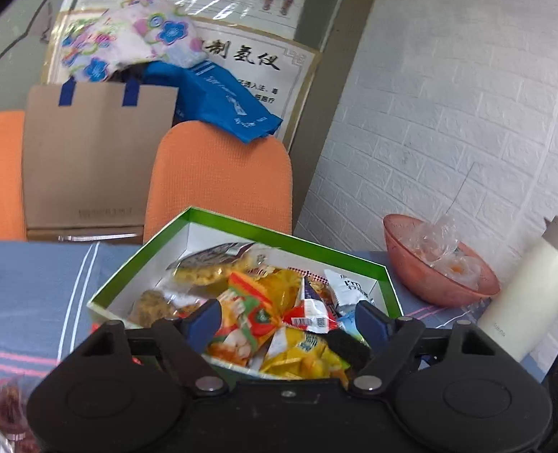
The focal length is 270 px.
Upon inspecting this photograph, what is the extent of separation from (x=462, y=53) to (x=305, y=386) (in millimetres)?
804

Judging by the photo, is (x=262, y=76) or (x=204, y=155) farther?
(x=262, y=76)

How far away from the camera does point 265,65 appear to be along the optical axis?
79.6 centimetres

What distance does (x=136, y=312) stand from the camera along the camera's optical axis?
7.72 inches

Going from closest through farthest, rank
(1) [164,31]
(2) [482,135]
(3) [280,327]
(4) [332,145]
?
(3) [280,327], (2) [482,135], (1) [164,31], (4) [332,145]

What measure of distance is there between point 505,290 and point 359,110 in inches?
29.08

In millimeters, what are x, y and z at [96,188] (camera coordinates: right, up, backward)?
(-461, 102, -559)

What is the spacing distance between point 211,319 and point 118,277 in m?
0.134

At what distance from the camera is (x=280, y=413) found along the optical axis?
0.050 metres

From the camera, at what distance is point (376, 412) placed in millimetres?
48

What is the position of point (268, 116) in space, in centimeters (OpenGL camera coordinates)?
(-3.4, 32.8, -75.2)

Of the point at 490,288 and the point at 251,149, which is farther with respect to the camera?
the point at 251,149

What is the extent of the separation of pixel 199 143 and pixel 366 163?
0.523 m

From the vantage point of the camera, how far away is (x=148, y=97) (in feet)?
1.788

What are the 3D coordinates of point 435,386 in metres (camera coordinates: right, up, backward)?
(0.039, -0.040, -0.050)

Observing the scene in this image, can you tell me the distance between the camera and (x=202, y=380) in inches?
2.35

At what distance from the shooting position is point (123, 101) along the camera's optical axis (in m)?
0.515

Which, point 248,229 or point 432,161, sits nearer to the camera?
point 248,229

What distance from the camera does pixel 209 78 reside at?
682 mm

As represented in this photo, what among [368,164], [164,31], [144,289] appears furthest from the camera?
[368,164]

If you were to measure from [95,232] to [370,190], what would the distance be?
2.642ft

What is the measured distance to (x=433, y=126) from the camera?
58.5 centimetres

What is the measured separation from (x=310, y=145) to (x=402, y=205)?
1.566 ft
